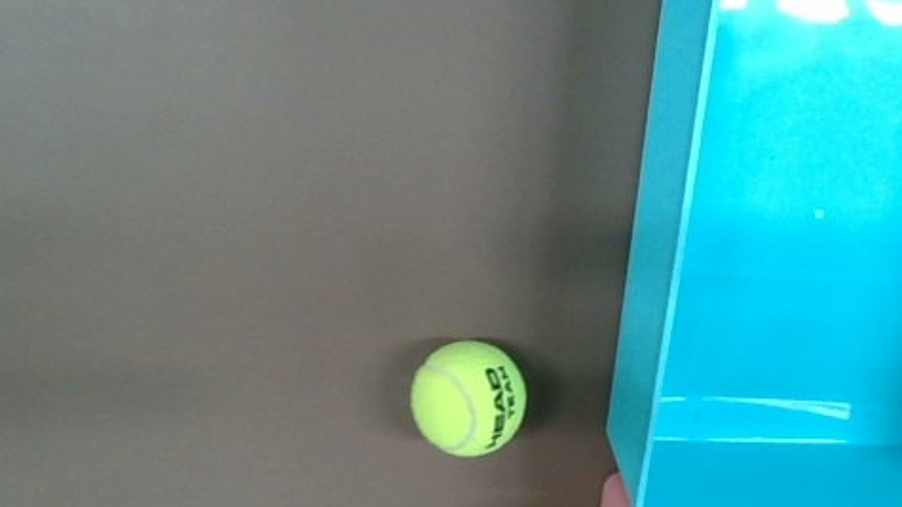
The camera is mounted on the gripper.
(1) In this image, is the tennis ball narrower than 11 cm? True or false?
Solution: true
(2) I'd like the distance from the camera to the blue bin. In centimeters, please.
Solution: 46.6 cm
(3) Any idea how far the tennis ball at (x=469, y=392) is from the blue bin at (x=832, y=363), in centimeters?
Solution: 24.3 cm
